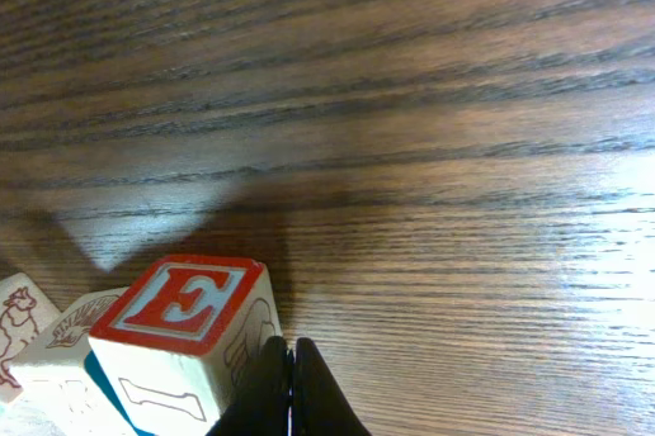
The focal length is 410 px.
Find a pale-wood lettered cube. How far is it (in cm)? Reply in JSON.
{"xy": [178, 336], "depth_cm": 7.8}
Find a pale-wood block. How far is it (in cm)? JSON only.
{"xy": [51, 371], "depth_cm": 9.7}
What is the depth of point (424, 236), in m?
0.081
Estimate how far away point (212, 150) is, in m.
0.087
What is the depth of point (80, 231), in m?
0.115
